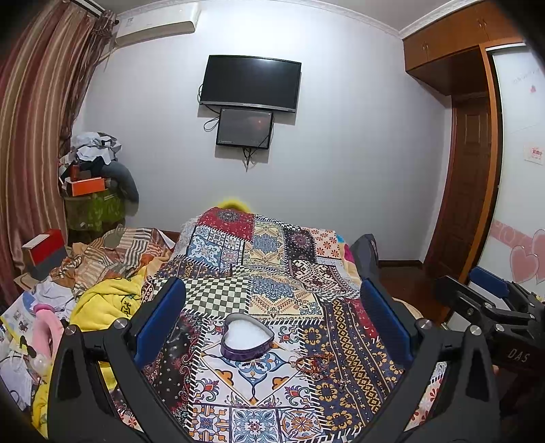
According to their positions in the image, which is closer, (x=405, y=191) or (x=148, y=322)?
(x=148, y=322)

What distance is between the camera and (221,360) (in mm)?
300

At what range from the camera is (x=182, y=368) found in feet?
0.89

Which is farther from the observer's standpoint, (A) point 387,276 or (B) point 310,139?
(A) point 387,276

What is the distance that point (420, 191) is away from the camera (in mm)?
1740

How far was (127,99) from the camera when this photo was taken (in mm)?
1285

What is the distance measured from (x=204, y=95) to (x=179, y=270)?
1314 millimetres

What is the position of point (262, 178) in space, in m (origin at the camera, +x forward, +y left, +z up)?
(1.620, 0.085, 0.327)

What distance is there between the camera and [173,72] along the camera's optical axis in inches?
50.11

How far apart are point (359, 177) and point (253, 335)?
1634 millimetres

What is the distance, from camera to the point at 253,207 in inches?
66.62

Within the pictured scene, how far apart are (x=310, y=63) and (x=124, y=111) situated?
5.444 feet

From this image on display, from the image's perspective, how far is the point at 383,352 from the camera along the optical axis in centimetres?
30.4

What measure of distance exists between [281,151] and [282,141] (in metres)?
0.08

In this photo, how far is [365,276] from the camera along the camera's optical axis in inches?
59.84

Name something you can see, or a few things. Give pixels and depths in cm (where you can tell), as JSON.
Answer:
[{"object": "patchwork bedspread", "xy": [282, 269]}, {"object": "heart-shaped box", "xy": [245, 337], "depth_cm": 34.7}]

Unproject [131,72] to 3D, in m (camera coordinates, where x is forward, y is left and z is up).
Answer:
(1.204, 1.283, 1.341)

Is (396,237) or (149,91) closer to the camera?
(149,91)
